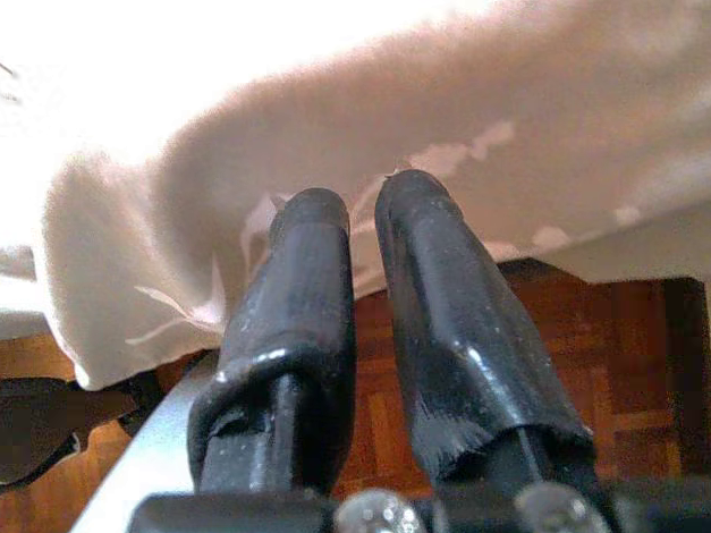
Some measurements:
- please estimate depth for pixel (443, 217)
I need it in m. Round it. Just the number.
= 0.07
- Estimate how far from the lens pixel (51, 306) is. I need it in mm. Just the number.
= 176
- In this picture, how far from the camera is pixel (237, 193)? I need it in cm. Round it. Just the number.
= 14
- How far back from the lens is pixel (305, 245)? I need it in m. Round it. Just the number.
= 0.07
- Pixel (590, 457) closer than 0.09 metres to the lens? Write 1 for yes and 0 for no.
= 1
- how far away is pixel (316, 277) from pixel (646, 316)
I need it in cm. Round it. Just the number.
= 102
